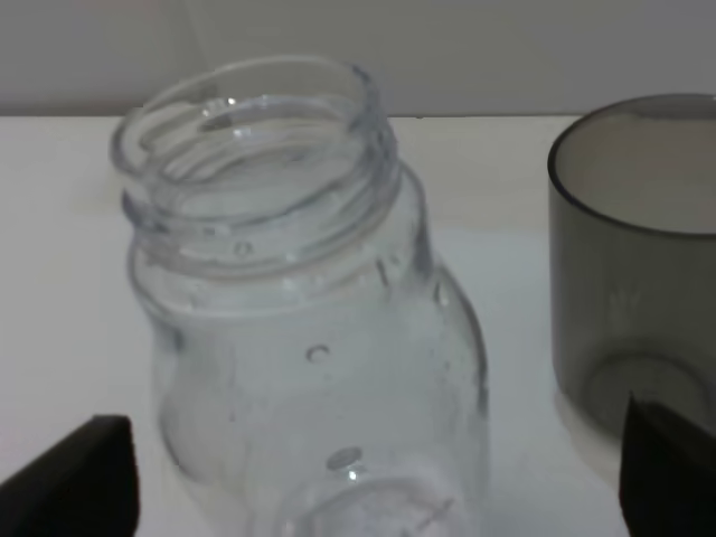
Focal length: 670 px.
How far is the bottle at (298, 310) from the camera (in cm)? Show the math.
True span ~ 14.1 cm
Endpoints: (154, 340), (454, 279)
Span in pixels = sqrt((454 - 154)**2 + (340 - 279)**2) = 306 px
Depth = focal length * true span / span in pixels = 670 * 14.1 / 306 = 30.9 cm
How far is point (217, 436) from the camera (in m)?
0.260
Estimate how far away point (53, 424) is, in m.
0.281
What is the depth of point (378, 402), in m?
0.258
